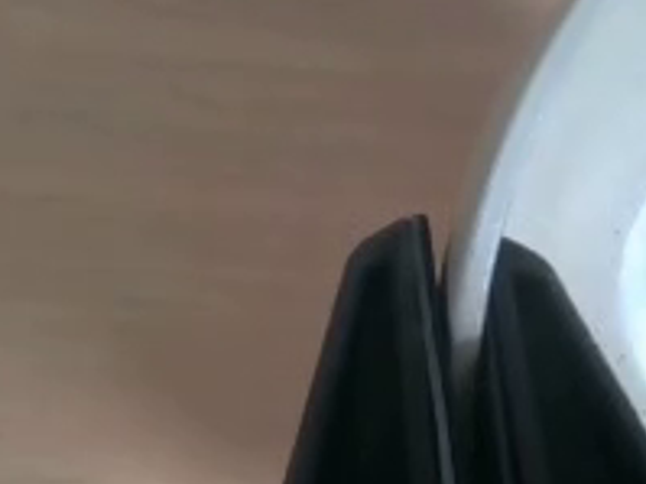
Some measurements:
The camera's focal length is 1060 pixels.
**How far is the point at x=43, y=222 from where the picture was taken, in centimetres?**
Looks like 18.1 centimetres.

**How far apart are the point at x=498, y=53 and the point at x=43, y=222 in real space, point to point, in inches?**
Estimated: 4.1 inches.

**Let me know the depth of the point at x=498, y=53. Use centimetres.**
23.0 centimetres.

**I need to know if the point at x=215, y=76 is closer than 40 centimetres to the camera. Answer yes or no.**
yes

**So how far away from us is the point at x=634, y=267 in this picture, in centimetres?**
Roughly 16.7 centimetres.

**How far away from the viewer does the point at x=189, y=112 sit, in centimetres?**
It's roughly 19.9 centimetres from the lens.

